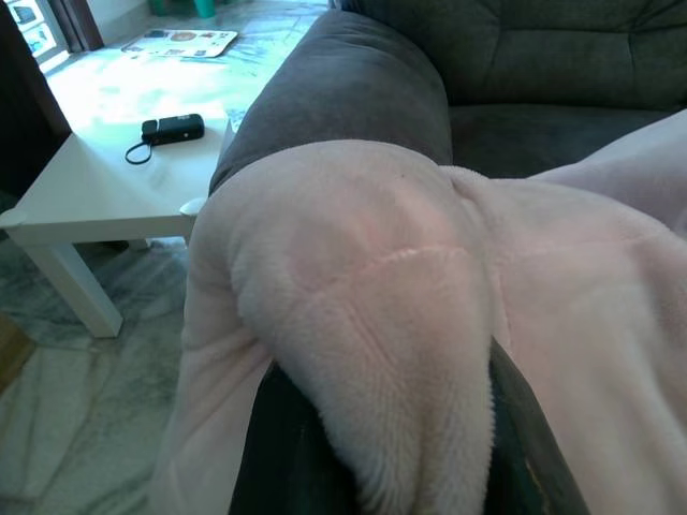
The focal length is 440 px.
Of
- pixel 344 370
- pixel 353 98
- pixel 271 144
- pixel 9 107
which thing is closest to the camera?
pixel 344 370

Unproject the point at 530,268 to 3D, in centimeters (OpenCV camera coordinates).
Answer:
(4.6, 0.4, 10.8)

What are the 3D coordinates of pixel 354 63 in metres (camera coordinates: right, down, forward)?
(0.011, -0.258, 0.585)

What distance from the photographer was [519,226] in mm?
114

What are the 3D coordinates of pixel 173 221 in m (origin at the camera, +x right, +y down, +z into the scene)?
(-0.293, -0.053, 0.725)

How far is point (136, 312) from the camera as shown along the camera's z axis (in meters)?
1.027

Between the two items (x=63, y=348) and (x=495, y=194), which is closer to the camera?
(x=495, y=194)

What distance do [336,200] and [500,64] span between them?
828 millimetres

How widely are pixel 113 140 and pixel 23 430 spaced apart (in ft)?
1.995

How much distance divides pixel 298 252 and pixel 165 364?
3.218 ft

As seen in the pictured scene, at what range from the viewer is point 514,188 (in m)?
0.127

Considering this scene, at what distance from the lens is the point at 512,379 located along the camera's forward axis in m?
0.066

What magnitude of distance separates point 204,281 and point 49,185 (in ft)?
2.827

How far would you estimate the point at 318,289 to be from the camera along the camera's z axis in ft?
0.193

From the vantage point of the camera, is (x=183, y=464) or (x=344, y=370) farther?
(x=183, y=464)

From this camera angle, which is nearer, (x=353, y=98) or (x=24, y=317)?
(x=353, y=98)

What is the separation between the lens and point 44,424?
84.7 centimetres

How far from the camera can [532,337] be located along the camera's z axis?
0.099 m

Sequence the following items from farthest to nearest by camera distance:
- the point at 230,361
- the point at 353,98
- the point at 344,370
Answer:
1. the point at 353,98
2. the point at 230,361
3. the point at 344,370

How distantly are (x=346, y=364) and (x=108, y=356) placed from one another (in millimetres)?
1053

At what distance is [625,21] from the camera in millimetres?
739

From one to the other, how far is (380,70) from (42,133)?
0.791 m

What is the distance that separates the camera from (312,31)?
2.389ft
